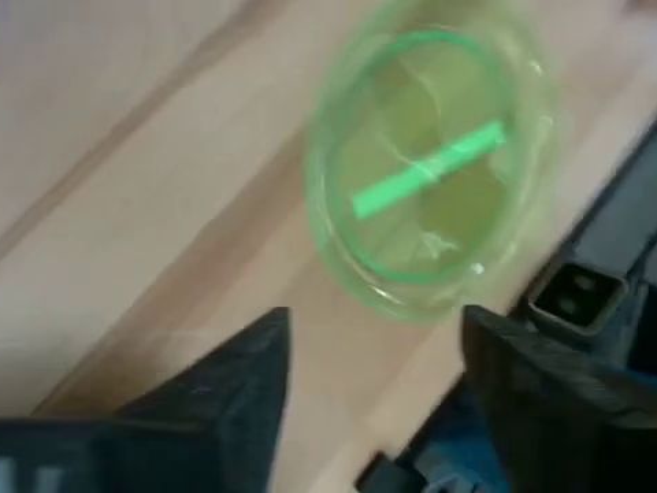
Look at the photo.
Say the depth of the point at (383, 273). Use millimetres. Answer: 230
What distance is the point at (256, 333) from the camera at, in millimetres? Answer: 87
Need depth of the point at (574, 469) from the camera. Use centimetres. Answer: 6.4
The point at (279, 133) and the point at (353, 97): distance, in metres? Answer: 0.039
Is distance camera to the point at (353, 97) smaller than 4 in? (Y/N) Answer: N
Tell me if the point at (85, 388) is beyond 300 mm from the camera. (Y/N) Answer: N
